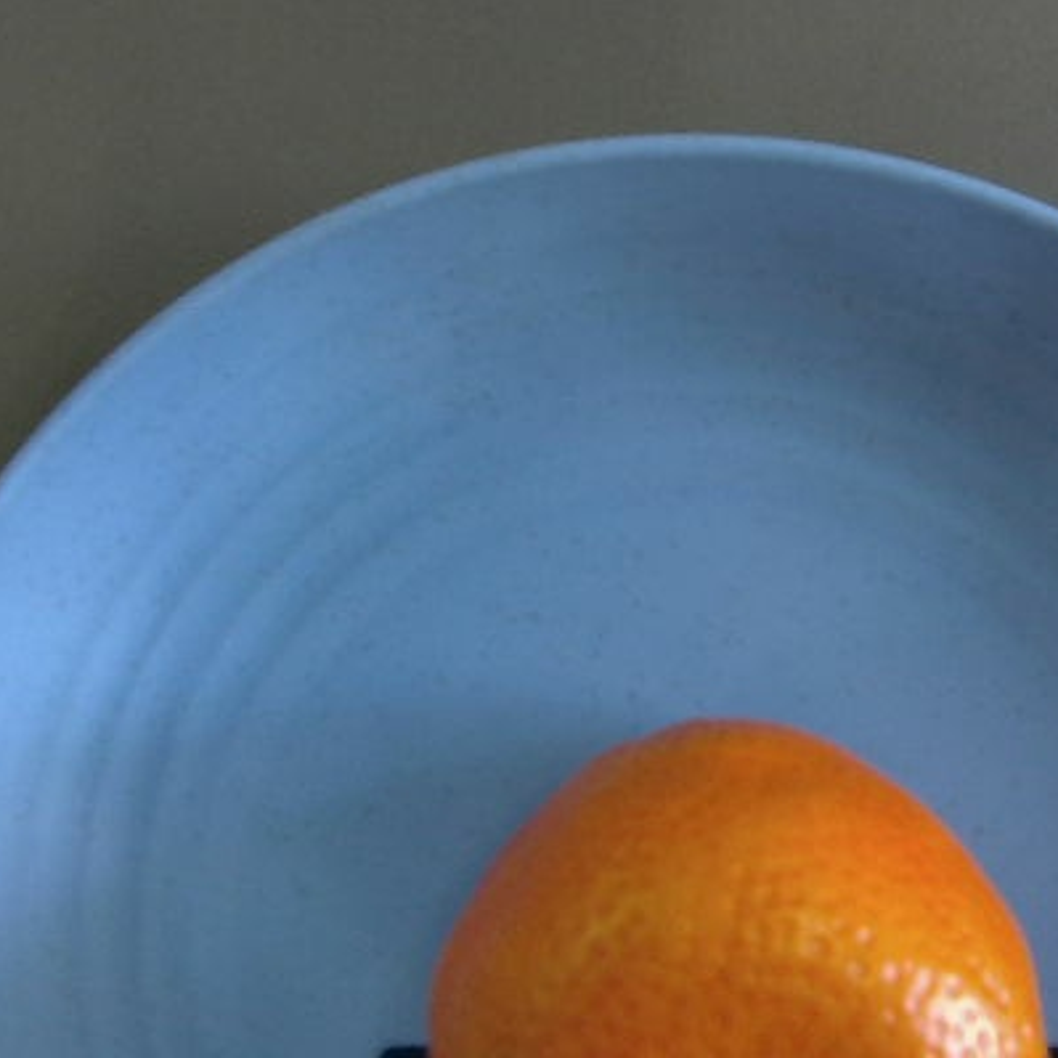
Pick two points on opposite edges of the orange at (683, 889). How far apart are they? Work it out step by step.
Real size ≈ 6.3 cm
Opposite edges: (478, 889), (995, 889)
Apparent size = 995 - 478 = 517 px
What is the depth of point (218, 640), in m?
0.188
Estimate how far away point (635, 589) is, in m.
0.185
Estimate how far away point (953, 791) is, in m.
0.179
